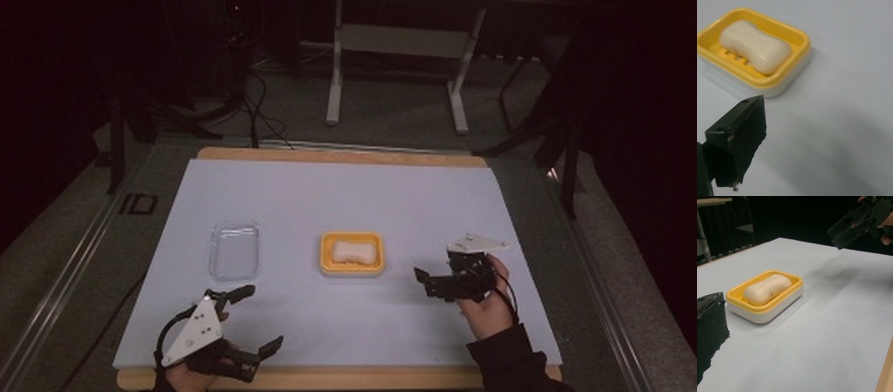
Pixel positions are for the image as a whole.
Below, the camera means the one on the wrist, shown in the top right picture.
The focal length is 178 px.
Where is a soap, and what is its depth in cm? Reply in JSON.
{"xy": [754, 40], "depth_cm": 20.4}
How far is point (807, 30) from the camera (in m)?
0.277
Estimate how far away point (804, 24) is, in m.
0.284
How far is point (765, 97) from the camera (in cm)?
20.6
